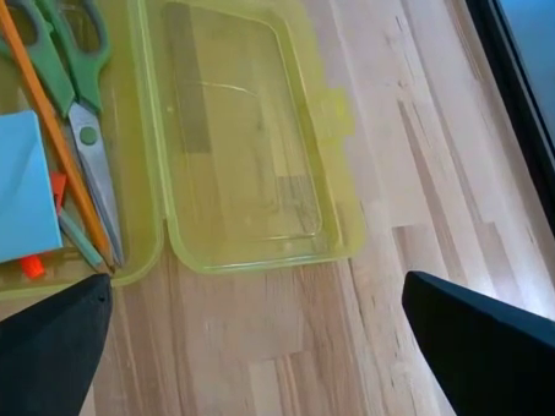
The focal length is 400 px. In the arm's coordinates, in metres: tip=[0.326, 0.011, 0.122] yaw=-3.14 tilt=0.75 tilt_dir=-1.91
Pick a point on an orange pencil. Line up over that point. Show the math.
Orange pencil: pixel (42, 104)
Going straight down, the gripper lands at: (174, 326)
Offset right in the picture ≈ -0.087 m
Offset up in the picture ≈ 0.119 m
Picture right, in the arm's axes = (cos(yaw), sin(yaw)) = (cos(-3.14), sin(-3.14)) = (-1.000, -0.002)
Picture up, in the arm's axes = (-sin(yaw), cos(yaw)) = (0.002, -1.000)
Move = offset right * picture right + offset up * picture up = -0.087 * (-1.000, -0.002) + 0.119 * (0.002, -1.000) = (0.087, -0.119) m
New position = tip + move = (0.326, 0.011) + (0.087, -0.119) = (0.413, -0.108) m
Distance to move = sqrt(0.087^2 + (-0.119)^2) = 0.147 m
Lined up already (within 0.02 m)? 0.147 >= 0.02, so no
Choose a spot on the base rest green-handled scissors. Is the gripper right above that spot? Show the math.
Base rest green-handled scissors: pixel (72, 85)
Going straight down, the gripper lands at: (174, 326)
Offset right in the picture ≈ -0.074 m
Offset up in the picture ≈ 0.142 m
Picture right, in the arm's axes = (cos(yaw), sin(yaw)) = (cos(-3.14), sin(-3.14)) = (-1.000, -0.002)
Picture up, in the arm's axes = (-sin(yaw), cos(yaw)) = (0.002, -1.000)
Move = offset right * picture right + offset up * picture up = -0.074 * (-1.000, -0.002) + 0.142 * (0.002, -1.000) = (0.074, -0.142) m
New position = tip + move = (0.326, 0.011) + (0.074, -0.142) = (0.400, -0.131) m
Distance to move = sqrt(0.074^2 + (-0.142)^2) = 0.160 m
Lined up (within 0.02 m)? 0.160 >= 0.02, so no
